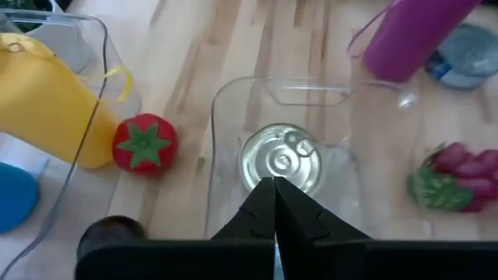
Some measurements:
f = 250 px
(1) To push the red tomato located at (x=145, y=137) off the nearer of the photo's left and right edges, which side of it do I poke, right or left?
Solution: right
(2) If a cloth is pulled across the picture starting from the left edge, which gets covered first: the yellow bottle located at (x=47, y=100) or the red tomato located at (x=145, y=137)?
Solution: the yellow bottle
